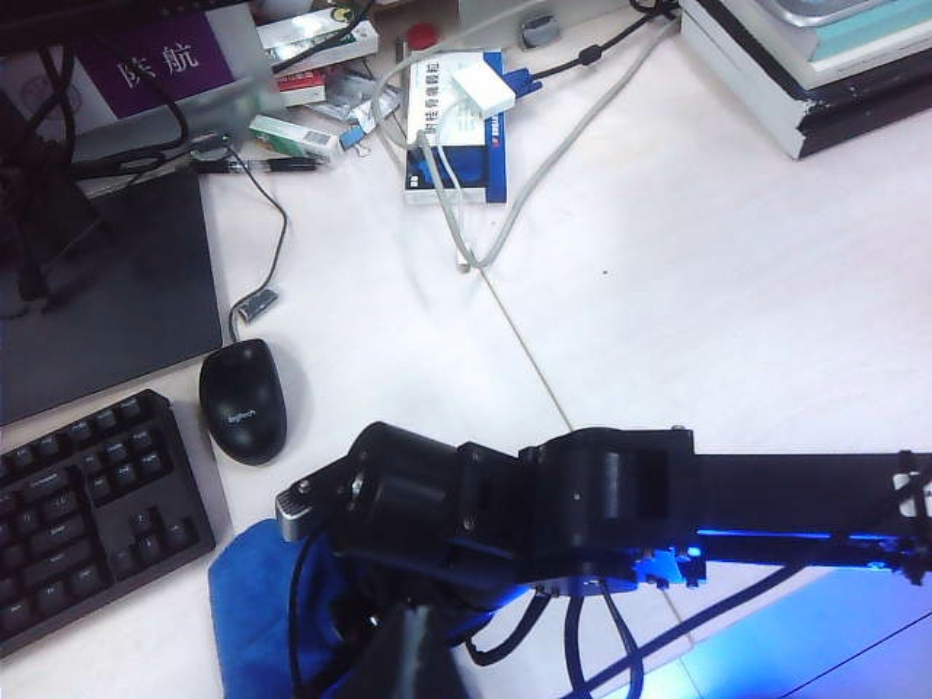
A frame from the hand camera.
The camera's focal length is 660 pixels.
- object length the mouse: 4.2 inches
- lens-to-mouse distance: 20.3 inches
